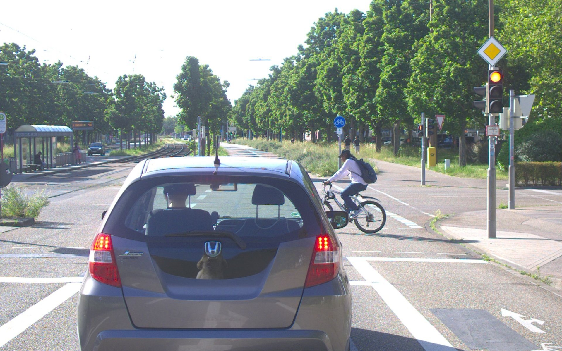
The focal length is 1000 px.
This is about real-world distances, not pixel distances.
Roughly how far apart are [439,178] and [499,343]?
133 ft

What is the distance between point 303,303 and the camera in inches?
225

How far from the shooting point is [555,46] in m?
55.2

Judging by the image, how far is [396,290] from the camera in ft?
38.5

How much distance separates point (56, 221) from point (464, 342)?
53.3 ft

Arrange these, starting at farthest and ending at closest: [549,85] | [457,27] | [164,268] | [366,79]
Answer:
[366,79] > [457,27] > [549,85] > [164,268]

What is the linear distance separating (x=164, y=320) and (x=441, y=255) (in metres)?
11.2

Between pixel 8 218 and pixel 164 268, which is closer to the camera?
pixel 164 268

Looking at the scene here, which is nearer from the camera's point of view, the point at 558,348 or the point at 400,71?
the point at 558,348

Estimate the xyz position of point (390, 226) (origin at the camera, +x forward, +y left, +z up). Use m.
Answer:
(22.11, -2.45, -1.20)

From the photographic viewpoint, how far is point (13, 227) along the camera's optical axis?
69.4ft

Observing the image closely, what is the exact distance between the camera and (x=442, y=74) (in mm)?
51975

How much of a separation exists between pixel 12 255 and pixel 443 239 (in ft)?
27.1

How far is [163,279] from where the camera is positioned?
572 centimetres

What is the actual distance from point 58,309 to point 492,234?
1202 centimetres

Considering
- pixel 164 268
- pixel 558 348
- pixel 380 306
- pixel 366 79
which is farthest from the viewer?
pixel 366 79

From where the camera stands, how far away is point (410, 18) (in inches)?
2635

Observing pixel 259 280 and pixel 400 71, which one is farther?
pixel 400 71

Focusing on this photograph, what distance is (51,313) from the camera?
9.70 meters

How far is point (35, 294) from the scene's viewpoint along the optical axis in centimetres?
1115

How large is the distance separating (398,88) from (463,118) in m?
11.5

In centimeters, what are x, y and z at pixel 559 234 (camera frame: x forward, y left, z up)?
(1942, -543, -121)

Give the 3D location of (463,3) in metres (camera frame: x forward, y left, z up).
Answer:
(53.63, -9.86, 8.95)
